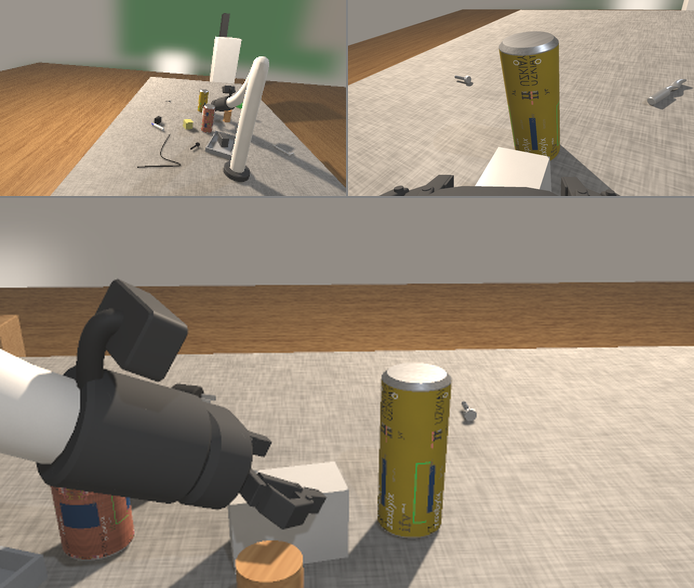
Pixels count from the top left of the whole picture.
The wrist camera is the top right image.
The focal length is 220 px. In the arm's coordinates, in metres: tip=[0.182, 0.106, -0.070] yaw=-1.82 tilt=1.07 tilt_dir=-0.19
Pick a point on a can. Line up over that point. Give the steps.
Can: pixel (533, 91)
Where the gripper would land if lowered vertically: (509, 195)
Gap right in the picture ~ 0.021 m
Gap up in the picture ~ 0.072 m
Picture right, in the arm's axes = (cos(yaw), sin(yaw)) = (cos(-1.82), sin(-1.82)) = (-0.247, -0.969)
Picture up, in the arm's axes = (-sin(yaw), cos(yaw)) = (0.969, -0.247)
Move = gap right * picture right + gap up * picture up = 0.021 * (-0.247, -0.969) + 0.072 * (0.969, -0.247) = (0.065, -0.038) m
New position = tip + move = (0.182, 0.106) + (0.065, -0.038) = (0.247, 0.068) m
Distance to move = sqrt(0.065**2 + (-0.038)**2) = 0.075 m
Lined up to begin with (within 0.02 m)? 0.075 >= 0.02, so no
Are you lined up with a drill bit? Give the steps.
Drill bit: pixel (664, 92)
Where the gripper would land if lowered vertically: (509, 195)
Gap right in the picture ~ 0.207 m
Gap up in the picture ~ 0.186 m
Picture right, in the arm's axes = (cos(yaw), sin(yaw)) = (cos(-1.82), sin(-1.82)) = (-0.247, -0.969)
Picture up, in the arm's axes = (-sin(yaw), cos(yaw)) = (0.969, -0.247)
Move = gap right * picture right + gap up * picture up = 0.207 * (-0.247, -0.969) + 0.186 * (0.969, -0.247) = (0.129, -0.247) m
New position = tip + move = (0.182, 0.106) + (0.129, -0.247) = (0.311, -0.141) m
Distance to move = sqrt(0.129**2 + (-0.247)**2) = 0.279 m
Lined up (within 0.02 m)? 0.279 >= 0.02, so no
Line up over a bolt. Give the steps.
Bolt: pixel (465, 79)
Where the gripper would land if lowered vertically: (509, 195)
Gap right in the picture ~ -0.109 m
Gap up in the picture ~ 0.282 m
Picture right, in the arm's axes = (cos(yaw), sin(yaw)) = (cos(-1.82), sin(-1.82)) = (-0.247, -0.969)
Picture up, in the arm's axes = (-sin(yaw), cos(yaw)) = (0.969, -0.247)
Move = gap right * picture right + gap up * picture up = -0.109 * (-0.247, -0.969) + 0.282 * (0.969, -0.247) = (0.300, 0.036) m
New position = tip + move = (0.182, 0.106) + (0.300, 0.036) = (0.482, 0.142) m
Distance to move = sqrt(0.300**2 + 0.036**2) = 0.302 m
Lined up to begin with (within 0.02 m)? 0.302 >= 0.02, so no
